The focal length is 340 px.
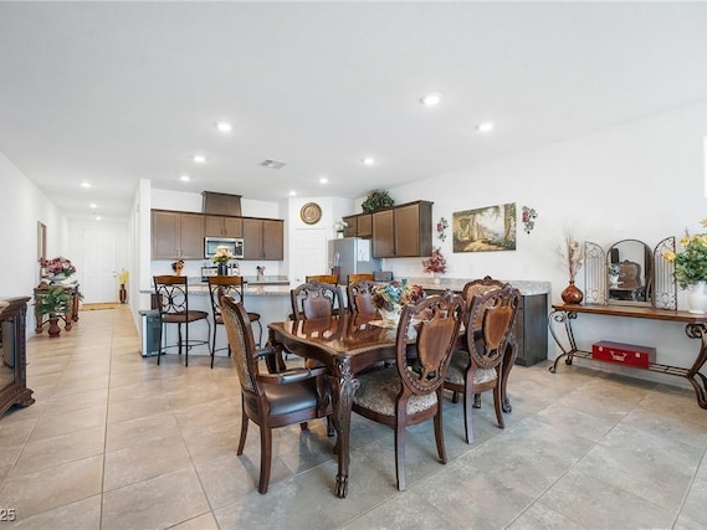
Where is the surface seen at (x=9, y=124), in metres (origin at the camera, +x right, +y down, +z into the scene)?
(-3.38, -1.38, 3.22)

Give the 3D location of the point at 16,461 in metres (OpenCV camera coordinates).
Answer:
(-1.99, 1.16, 1.94)

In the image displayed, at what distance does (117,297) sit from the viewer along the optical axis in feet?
33.4

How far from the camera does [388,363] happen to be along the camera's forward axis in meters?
2.85

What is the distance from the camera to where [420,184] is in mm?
5813

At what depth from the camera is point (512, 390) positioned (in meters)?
3.21

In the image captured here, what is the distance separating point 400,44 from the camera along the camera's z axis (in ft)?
7.21

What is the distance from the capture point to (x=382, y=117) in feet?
10.8

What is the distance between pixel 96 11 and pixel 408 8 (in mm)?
1723

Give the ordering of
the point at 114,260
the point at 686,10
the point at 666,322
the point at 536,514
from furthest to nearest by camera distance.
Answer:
the point at 114,260
the point at 666,322
the point at 686,10
the point at 536,514

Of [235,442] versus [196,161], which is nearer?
[235,442]

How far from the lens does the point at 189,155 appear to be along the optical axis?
429cm

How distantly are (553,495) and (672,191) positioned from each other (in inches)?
125

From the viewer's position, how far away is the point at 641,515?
1626mm

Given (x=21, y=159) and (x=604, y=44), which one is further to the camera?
(x=21, y=159)

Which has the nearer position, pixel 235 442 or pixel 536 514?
pixel 536 514

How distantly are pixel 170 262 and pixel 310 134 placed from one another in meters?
4.09

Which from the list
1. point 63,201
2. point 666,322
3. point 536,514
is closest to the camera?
point 536,514

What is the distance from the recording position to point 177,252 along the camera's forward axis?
236 inches

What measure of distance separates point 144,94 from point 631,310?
4.76 m

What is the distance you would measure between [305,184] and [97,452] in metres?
4.71

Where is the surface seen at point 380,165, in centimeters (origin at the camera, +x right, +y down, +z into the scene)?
(39, -144, 492)

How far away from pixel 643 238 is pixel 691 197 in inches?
19.6
